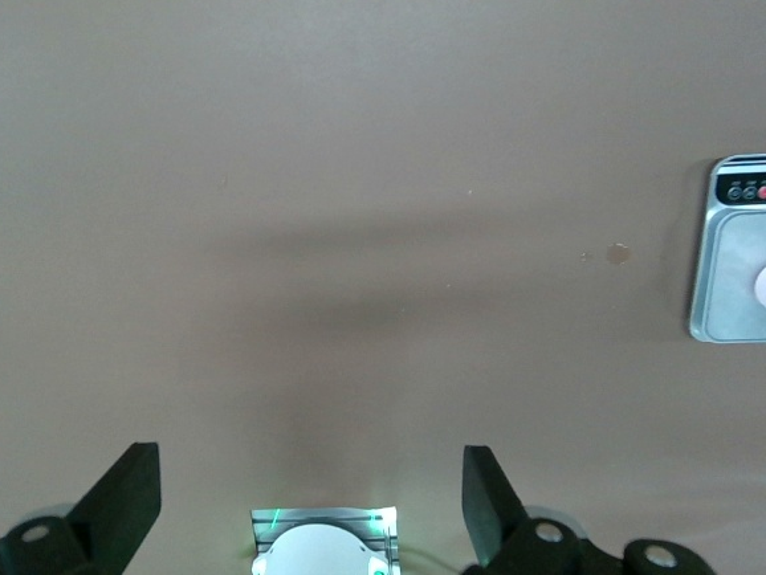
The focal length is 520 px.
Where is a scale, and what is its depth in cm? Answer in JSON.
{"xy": [729, 270], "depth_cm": 52.3}
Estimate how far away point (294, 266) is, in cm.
58.3
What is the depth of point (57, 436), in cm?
67.1
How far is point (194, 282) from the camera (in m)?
0.595
